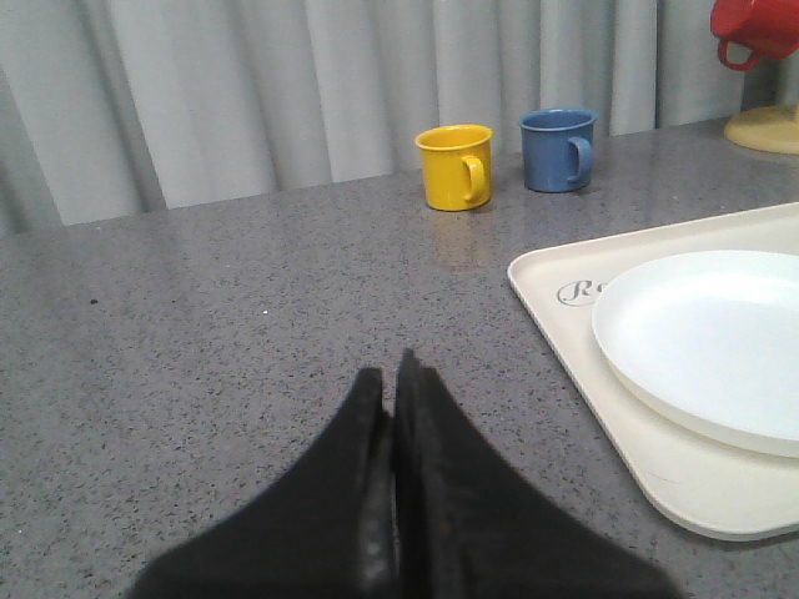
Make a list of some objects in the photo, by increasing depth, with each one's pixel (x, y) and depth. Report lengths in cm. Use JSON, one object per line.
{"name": "beige tray", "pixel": [707, 487], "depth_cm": 28.4}
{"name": "white plate", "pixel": [708, 341], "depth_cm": 37.4}
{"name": "yellow mug", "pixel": [456, 159], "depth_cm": 58.0}
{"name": "blue mug", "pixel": [557, 150], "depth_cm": 59.4}

